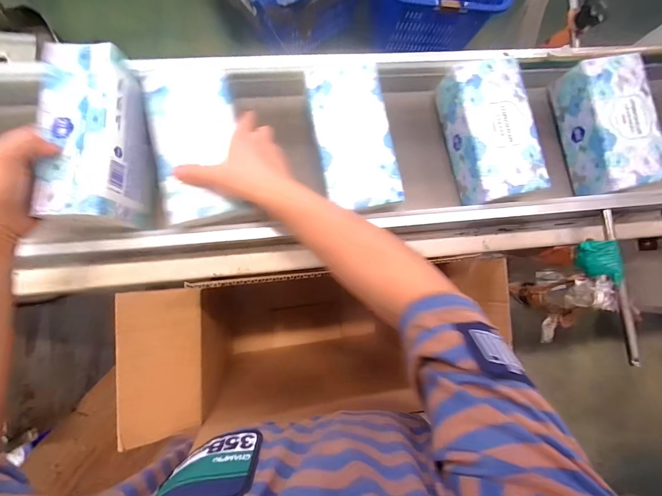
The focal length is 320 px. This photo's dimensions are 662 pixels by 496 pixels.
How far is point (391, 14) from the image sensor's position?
1.058 m

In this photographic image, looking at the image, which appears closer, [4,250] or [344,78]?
[4,250]

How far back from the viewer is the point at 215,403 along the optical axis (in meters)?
0.475

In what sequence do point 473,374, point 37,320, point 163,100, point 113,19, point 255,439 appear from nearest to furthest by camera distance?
point 473,374 < point 255,439 < point 163,100 < point 37,320 < point 113,19

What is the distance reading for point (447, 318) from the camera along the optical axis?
0.807 ft

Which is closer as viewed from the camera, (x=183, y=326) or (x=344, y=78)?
(x=344, y=78)

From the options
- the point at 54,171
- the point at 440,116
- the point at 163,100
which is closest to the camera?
the point at 54,171

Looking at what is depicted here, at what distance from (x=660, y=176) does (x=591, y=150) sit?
0.262ft

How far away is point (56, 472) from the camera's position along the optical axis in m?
0.699

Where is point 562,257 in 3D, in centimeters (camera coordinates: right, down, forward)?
(33.5, 1.4, 46.5)

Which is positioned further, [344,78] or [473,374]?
[344,78]

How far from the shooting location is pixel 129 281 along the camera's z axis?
0.404 m

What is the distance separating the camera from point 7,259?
293mm

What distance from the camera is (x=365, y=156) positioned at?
1.218 feet

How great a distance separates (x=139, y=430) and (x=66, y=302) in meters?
0.519

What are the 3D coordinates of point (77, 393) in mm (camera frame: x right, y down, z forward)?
(-574, 330, 729)

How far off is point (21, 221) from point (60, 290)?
0.109 metres

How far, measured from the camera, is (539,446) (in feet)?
0.596

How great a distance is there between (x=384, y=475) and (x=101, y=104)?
0.402 m

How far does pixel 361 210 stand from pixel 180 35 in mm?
1389

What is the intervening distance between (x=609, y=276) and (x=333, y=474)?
416 mm

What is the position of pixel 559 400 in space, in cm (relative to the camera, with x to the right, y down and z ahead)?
(106.8, 71.3, 150.6)

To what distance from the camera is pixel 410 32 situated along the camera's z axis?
1.111 meters
